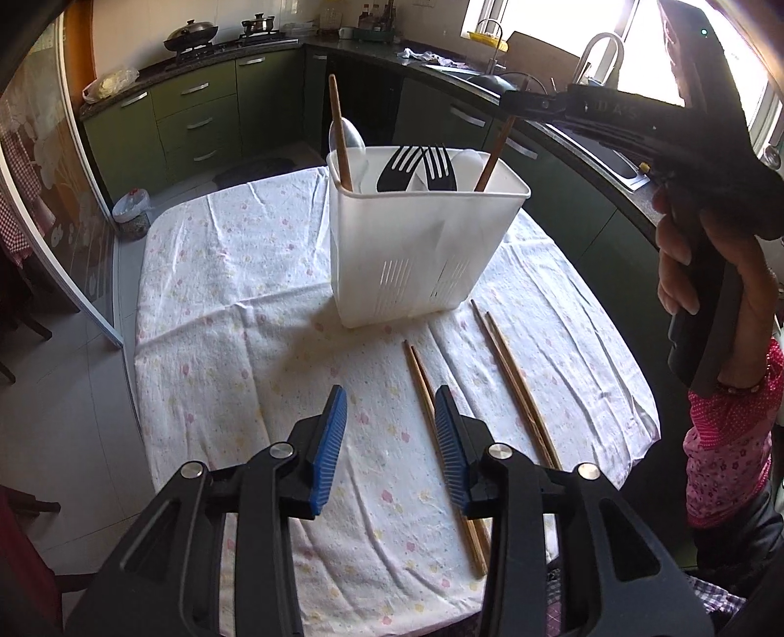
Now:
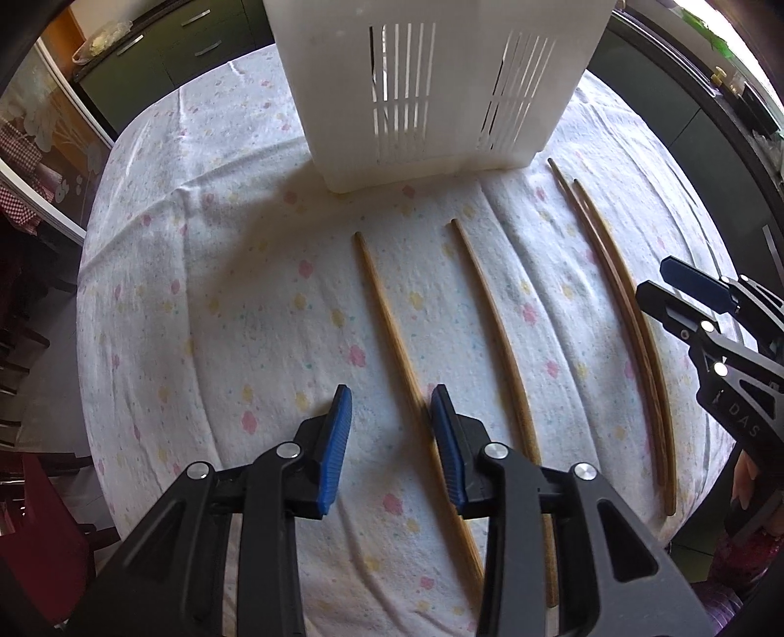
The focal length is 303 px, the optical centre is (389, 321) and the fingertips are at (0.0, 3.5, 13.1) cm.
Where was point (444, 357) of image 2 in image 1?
[408, 419]
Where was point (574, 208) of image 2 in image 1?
[484, 331]
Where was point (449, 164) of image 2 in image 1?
[410, 312]
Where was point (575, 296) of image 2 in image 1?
[481, 384]
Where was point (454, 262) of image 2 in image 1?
[412, 370]
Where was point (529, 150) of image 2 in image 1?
[459, 298]
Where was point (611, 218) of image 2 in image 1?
[510, 334]
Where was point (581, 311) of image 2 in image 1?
[484, 392]
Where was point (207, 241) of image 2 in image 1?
[265, 347]
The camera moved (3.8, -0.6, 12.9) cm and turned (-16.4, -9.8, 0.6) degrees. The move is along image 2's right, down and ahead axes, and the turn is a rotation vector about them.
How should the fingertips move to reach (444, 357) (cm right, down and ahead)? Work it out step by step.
In image 1: (408, 419)
Lens distortion: too large to triangulate
Depth by eye ≈ 13.2 cm
Right of the camera = (x − centre x) × depth / focal length = (444 − 389) × 13.2 / 303 = 2.4 cm
Down from the camera = (y − centre y) × depth / focal length = (357 − 321) × 13.2 / 303 = 1.6 cm
From the fingertips = (right, down, depth) − fingertips = (2.4, 1.6, 13.2) − (0.0, 3.5, 13.1) = (2.4, -1.9, 0.1) cm
Between the fingers? maybe
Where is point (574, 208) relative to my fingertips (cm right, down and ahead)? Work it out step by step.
In image 1: (484, 331)
Lens distortion: too large to triangulate
Depth by eye ≈ 15.4 cm
Right of the camera ≈ 11.6 cm
Down from the camera ≈ -7.1 cm
From the fingertips = (right, down, depth) − fingertips = (11.6, -7.1, 15.4) − (0.0, 3.5, 13.1) = (11.6, -10.6, 2.3) cm
Between the fingers? no
